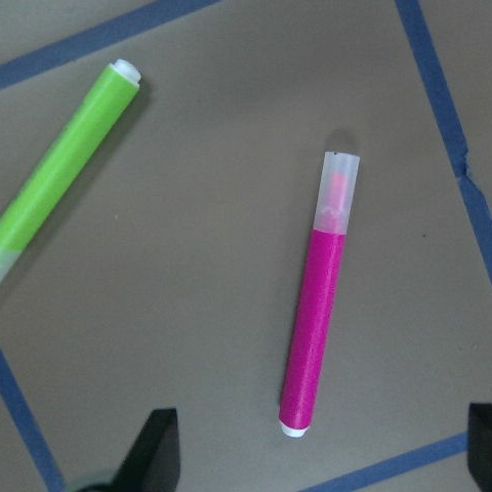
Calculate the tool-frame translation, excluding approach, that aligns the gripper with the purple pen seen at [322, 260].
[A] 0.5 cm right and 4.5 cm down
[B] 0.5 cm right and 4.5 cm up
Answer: [B] 0.5 cm right and 4.5 cm up
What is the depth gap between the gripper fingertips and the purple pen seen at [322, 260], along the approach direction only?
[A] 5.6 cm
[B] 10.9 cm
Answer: [A] 5.6 cm
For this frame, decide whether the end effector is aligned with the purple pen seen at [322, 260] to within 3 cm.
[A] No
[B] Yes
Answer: [A] No
